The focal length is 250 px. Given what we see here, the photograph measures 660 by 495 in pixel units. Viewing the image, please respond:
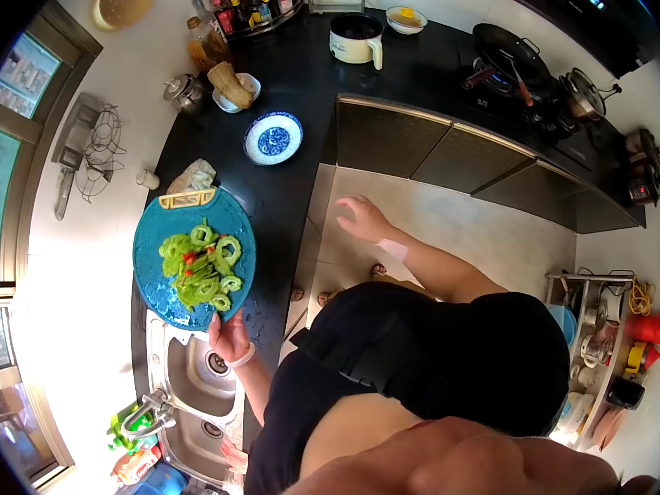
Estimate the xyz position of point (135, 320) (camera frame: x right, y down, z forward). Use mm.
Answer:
(-676, 245, 654)

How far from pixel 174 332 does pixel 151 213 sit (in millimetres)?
405

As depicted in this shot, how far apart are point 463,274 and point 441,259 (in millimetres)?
49

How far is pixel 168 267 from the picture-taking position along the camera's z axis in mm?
399

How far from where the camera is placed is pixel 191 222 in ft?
1.416

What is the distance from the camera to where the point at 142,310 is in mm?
657

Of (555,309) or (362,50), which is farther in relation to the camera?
(555,309)

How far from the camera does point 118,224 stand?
24.26 inches

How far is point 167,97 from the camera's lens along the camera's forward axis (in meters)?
0.600

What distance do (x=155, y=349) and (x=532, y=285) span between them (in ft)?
6.362

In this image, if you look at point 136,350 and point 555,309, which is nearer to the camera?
point 136,350

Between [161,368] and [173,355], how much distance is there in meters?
0.106

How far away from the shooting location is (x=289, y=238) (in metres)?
0.652

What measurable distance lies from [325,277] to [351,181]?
0.541 meters

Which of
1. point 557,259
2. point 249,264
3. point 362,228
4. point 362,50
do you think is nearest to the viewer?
point 249,264

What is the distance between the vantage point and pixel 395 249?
17.70 inches

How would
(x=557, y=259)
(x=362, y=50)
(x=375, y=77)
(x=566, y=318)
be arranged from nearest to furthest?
1. (x=362, y=50)
2. (x=375, y=77)
3. (x=566, y=318)
4. (x=557, y=259)

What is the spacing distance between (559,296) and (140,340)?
2179 millimetres

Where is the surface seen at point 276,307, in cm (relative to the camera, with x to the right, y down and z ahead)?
(-14.0, 15.6, 64.1)

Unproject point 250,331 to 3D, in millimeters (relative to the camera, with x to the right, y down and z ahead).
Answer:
(-216, 225, 636)

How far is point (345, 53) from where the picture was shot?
0.619 m

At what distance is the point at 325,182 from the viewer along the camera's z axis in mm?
1355
